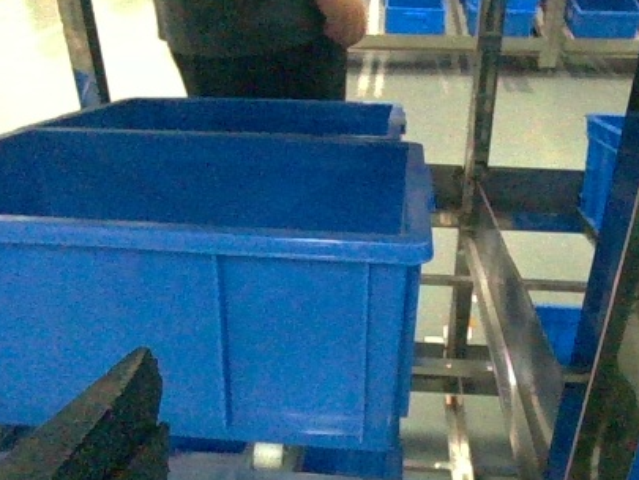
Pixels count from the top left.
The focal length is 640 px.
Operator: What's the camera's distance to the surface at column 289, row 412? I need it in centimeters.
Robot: 46.7 cm
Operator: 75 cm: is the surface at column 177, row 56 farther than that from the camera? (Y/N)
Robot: Y
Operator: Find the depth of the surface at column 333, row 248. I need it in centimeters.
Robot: 40.2 cm
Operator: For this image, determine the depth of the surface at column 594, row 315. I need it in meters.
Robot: 0.335 m
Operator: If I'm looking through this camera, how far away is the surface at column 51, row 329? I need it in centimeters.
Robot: 46.7 cm
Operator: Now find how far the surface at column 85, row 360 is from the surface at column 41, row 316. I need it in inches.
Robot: 1.7 in
